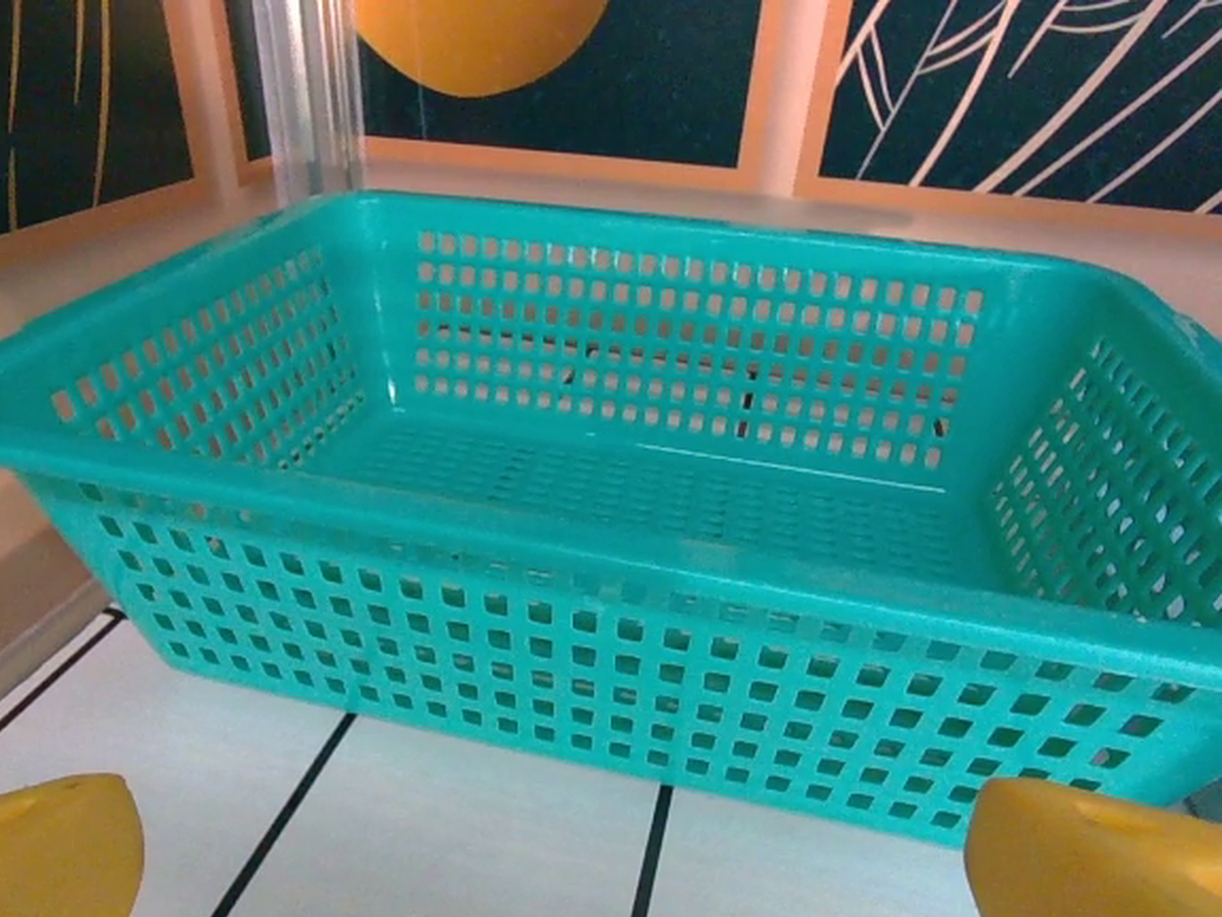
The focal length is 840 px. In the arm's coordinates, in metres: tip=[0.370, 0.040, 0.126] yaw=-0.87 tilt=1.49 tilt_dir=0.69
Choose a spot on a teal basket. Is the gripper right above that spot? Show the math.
Teal basket: at (809, 521)
Going straight down, the gripper lands: below the picture
Gap right in the picture: about 0.116 m
Gap up in the picture: about 0.238 m
Picture right, in the arm's axes = (cos(yaw), sin(yaw)) = (cos(-0.87), sin(-0.87)) = (0.645, -0.764)
Picture up, in the arm's axes = (-sin(yaw), cos(yaw)) = (0.764, 0.645)
Move = gap right * picture right + gap up * picture up = 0.116 * (0.645, -0.764) + 0.238 * (0.764, 0.645) = (0.257, 0.065) m
Goal = tip + move = (0.370, 0.040) + (0.257, 0.065) = (0.627, 0.105) m
Length of the move = sqrt(0.257^2 + 0.065^2) = 0.265 m
Lined up (within 0.02 m)? 0.265 >= 0.02, so no
